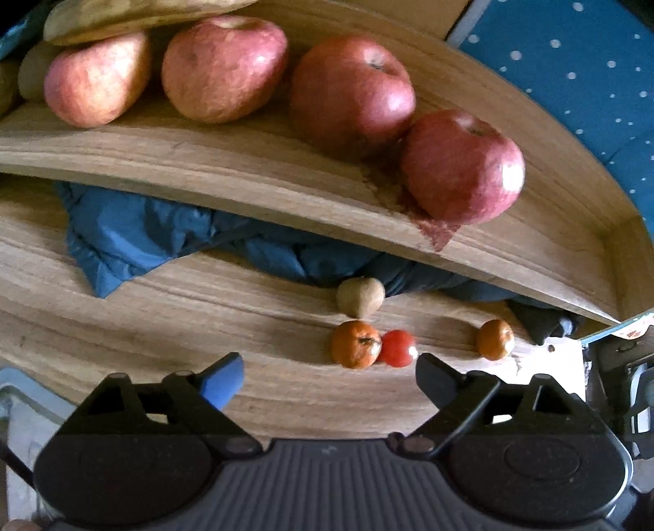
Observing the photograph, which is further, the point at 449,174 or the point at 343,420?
the point at 343,420

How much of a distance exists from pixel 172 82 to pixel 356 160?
10.6 cm

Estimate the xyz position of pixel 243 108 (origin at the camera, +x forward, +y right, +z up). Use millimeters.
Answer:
(128, -43, 87)

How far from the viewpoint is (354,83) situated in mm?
115

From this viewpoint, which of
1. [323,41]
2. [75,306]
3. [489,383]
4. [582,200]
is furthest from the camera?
[582,200]

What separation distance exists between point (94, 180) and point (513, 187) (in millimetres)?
218

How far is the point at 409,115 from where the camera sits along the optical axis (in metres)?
0.13

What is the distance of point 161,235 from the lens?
0.499 ft

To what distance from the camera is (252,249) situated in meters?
0.18

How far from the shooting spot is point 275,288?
0.19 m

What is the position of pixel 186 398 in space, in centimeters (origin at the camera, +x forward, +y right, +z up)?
(7.3, -4.0, -3.2)

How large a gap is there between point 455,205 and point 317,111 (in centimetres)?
8.1

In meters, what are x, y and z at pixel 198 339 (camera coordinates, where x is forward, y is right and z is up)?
(0.165, -0.078, -0.034)

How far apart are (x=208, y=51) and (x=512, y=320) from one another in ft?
0.99

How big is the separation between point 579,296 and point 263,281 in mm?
256

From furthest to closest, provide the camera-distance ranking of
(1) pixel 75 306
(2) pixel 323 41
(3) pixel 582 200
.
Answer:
(3) pixel 582 200 → (1) pixel 75 306 → (2) pixel 323 41

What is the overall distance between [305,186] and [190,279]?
3.68 inches

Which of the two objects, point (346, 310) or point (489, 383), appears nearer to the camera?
point (489, 383)

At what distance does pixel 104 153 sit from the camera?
0.383 ft

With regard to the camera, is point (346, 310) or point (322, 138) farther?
point (346, 310)

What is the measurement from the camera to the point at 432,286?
0.661 feet

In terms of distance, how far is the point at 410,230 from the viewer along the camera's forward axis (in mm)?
155

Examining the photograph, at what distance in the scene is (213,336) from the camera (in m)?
0.17
